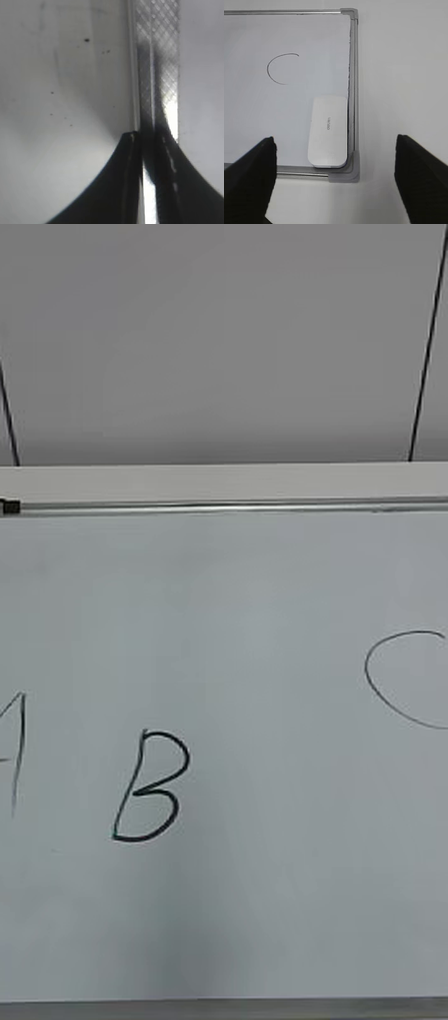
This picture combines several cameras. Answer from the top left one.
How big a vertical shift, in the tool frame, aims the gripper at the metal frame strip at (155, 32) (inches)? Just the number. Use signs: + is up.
+2.1

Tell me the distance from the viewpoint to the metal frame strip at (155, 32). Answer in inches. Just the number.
4.1

